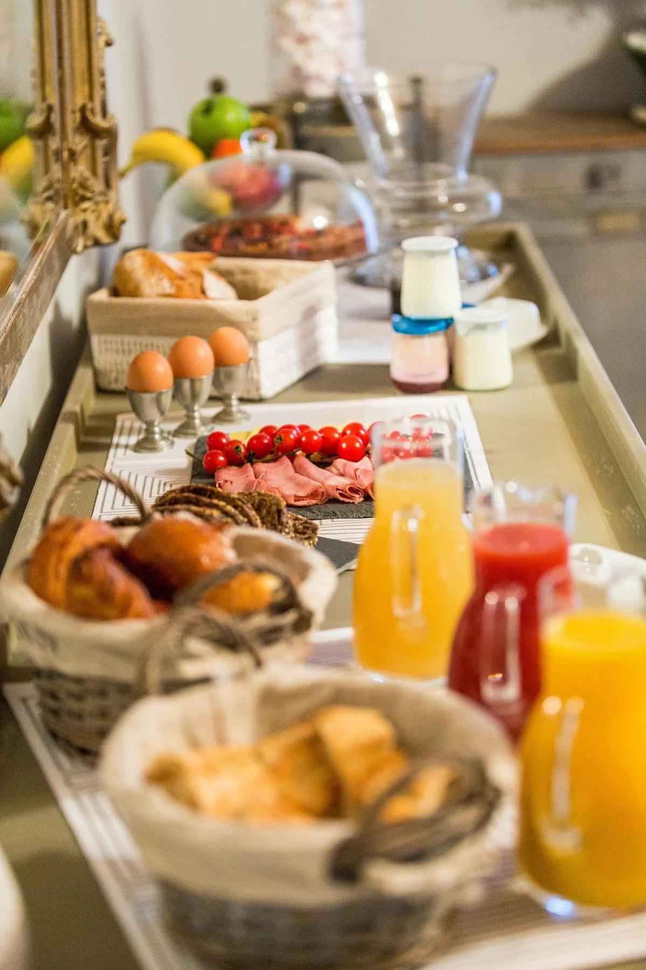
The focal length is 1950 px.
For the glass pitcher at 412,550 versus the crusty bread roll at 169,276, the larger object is the glass pitcher.
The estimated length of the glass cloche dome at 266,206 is 1 foot.
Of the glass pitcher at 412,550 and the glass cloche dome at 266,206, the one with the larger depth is the glass cloche dome.
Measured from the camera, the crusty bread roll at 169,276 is 7 feet away.
